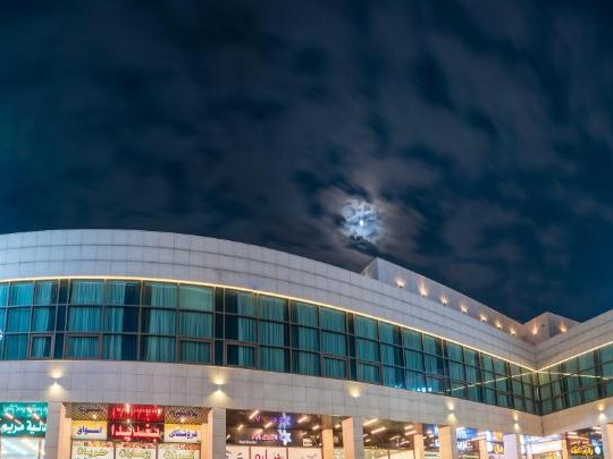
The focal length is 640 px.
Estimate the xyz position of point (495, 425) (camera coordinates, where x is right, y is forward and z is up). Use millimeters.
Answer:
(12549, 43809, -13228)

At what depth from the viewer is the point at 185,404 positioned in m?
28.0

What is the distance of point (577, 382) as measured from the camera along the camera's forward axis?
161 ft

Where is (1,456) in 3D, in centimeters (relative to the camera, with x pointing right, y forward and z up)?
(-1427, 2857, -1065)

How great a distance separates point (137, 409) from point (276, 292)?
8.85 m

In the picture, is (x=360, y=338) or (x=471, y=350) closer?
(x=360, y=338)

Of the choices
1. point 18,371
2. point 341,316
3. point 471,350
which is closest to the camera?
point 18,371

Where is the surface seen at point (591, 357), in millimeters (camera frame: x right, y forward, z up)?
(20585, 48286, -9407)

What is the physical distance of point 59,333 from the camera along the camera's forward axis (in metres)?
28.0

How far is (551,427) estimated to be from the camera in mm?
49643

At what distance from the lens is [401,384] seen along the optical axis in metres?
37.0

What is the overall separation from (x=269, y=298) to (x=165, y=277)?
5577 millimetres

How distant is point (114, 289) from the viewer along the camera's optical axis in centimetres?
2906

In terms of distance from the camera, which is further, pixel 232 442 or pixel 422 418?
pixel 422 418

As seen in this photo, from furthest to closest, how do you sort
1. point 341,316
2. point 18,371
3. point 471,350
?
point 471,350 → point 341,316 → point 18,371

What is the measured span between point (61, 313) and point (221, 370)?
777 centimetres

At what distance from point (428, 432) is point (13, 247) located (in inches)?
1013

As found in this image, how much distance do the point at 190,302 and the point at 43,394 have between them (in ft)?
25.1

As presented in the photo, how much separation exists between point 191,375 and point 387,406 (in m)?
12.1

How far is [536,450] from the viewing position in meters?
51.3

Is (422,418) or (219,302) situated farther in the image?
(422,418)

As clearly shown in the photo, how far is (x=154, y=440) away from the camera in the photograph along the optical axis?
1127 inches

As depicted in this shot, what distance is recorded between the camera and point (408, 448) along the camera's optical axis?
38879mm
